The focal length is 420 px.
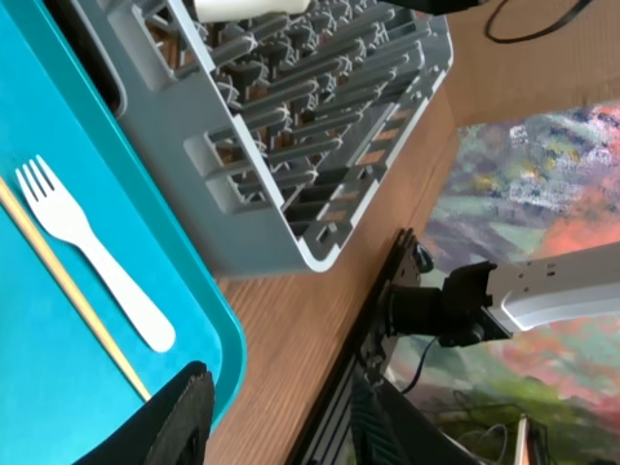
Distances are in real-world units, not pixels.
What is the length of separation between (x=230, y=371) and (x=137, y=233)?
14.4 centimetres

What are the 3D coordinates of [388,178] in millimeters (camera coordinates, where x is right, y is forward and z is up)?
(120, 659, 83)

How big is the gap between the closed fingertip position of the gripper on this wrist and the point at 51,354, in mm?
218

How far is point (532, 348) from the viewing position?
1.203 meters

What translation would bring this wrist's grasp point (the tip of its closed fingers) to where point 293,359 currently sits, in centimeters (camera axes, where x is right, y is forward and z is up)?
(-1.0, 35.0, -10.1)

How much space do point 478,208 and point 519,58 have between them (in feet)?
1.199

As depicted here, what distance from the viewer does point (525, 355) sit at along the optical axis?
1.231m

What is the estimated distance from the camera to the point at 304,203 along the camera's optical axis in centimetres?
41.7

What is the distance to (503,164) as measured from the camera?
0.984 meters

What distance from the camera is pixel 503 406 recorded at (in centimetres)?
135.6

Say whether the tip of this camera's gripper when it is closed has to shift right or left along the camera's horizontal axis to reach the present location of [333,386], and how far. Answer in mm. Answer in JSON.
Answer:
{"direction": "right", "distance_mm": 34}

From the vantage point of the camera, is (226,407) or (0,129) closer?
(0,129)

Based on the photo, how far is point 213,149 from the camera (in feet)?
0.901

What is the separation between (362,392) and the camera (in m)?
0.085

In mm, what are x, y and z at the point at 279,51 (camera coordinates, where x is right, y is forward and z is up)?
(-31, 415, 180)

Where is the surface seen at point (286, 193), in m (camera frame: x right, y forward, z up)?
(-0.025, 0.430, 0.040)

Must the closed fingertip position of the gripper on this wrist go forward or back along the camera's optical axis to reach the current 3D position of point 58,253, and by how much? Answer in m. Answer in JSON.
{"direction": "forward", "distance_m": 0.157}

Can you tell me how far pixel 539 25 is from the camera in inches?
30.78

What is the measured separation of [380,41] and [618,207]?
2.154 feet

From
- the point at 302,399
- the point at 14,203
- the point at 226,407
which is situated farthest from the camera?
the point at 302,399

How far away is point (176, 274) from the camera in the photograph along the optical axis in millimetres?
326

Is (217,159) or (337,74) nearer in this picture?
(217,159)

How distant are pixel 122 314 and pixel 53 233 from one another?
73 mm

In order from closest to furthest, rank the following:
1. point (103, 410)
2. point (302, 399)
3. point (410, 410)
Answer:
point (410, 410)
point (103, 410)
point (302, 399)

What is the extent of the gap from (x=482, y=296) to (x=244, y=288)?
0.260m

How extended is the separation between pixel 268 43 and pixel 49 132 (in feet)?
0.765
